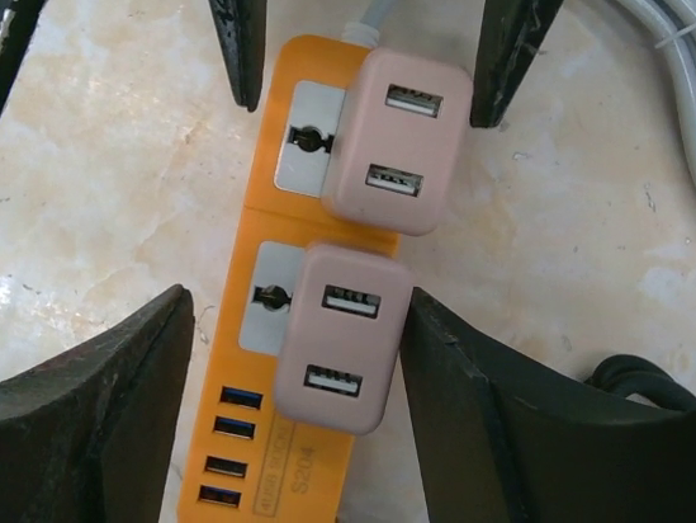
### With x increasing to the right across the image, is the x-coordinate of the orange power strip at (x=269, y=462) less than that of the plug at (x=396, y=145)?
[A] no [B] yes
B

### Which arrow key, right or left, moves a cursor on this image from the plug at (x=396, y=145) toward the orange power strip at (x=269, y=462)?
[A] right [B] left
B

